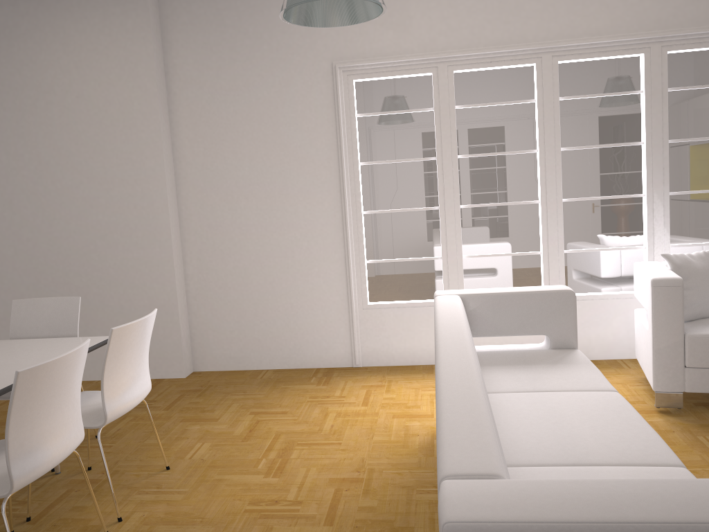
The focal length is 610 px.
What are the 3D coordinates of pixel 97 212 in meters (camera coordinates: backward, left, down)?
(-5.16, 2.15, -0.34)

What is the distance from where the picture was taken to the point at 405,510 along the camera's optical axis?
2.84 meters

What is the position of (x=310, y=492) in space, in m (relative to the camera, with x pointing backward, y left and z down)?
(-3.08, 0.22, 1.20)

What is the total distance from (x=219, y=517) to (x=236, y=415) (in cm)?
136

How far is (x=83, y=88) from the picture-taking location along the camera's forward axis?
505 cm

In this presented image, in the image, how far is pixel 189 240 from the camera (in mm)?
5272

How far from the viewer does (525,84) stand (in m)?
4.84

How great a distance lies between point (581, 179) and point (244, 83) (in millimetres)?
2841

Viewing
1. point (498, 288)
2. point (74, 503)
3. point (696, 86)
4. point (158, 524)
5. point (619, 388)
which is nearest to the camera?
point (158, 524)

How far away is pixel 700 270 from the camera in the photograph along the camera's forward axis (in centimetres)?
404

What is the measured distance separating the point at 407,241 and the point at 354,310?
2.38 ft

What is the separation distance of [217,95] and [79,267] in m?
1.87

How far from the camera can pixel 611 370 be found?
4655 millimetres

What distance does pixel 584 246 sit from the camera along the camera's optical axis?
492 cm

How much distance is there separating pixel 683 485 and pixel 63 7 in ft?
17.8

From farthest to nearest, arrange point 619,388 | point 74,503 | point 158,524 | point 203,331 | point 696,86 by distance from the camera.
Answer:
point 203,331, point 696,86, point 619,388, point 74,503, point 158,524

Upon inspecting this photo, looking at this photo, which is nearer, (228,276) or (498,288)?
(498,288)

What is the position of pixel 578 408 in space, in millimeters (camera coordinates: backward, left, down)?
(-2553, -931, 645)

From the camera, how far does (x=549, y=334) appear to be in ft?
11.5

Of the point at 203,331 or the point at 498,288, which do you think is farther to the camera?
the point at 203,331

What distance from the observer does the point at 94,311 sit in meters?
5.26

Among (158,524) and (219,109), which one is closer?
(158,524)

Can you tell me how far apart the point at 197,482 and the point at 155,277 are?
2298 mm
